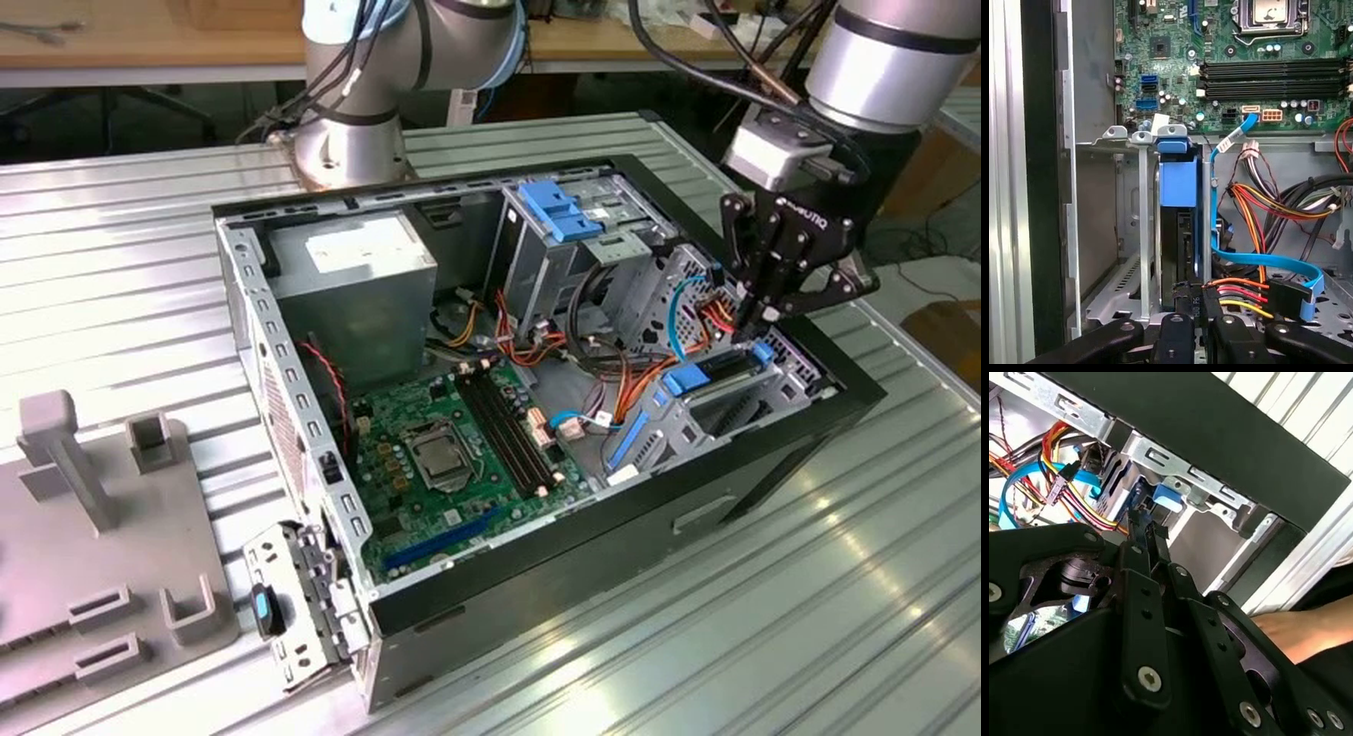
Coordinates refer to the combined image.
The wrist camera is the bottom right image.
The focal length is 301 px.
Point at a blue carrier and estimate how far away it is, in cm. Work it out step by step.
Location: (1159, 497)
Opposite edges: (1154, 490), (1182, 505)
Apparent span = √((1182 - 1154)² + (505 - 490)²) = 32 px
Actual span ≈ 1.8 cm
Distance from the camera = focal length · actual span / apparent span = 301 · 1.8 / 32 = 16.9 cm
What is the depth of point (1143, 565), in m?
0.11
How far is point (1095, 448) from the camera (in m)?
0.27
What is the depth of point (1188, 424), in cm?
13.9
